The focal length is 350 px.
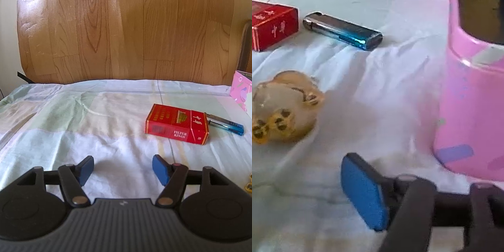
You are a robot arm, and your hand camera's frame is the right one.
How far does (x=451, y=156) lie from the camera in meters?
0.170

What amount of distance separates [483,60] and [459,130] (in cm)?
3.8

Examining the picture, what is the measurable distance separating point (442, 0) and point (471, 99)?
259mm

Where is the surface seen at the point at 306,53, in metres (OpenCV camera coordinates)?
(-0.055, -0.056, 0.265)

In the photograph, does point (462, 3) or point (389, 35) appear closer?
point (389, 35)

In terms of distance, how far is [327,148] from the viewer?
17.9 centimetres

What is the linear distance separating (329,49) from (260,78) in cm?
6.5

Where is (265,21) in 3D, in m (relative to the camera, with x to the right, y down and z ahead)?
(-0.091, -0.086, 0.268)

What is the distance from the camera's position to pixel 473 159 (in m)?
0.164

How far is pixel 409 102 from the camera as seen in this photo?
213mm

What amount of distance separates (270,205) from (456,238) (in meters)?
0.081

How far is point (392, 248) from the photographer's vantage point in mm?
68

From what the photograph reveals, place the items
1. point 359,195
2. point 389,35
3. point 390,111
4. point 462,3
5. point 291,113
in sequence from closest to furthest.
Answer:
point 359,195 < point 291,113 < point 390,111 < point 389,35 < point 462,3

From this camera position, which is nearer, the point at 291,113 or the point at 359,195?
the point at 359,195

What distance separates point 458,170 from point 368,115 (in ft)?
0.208

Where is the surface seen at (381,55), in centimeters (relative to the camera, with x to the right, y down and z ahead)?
(0.3, -5.3, 26.4)

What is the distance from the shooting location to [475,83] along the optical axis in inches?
5.58

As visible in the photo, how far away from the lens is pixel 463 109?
0.501ft

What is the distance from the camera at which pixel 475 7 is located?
0.350m

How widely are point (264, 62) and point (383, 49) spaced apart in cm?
9.3

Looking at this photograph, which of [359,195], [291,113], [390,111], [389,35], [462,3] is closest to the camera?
[359,195]

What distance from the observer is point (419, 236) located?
0.073 metres
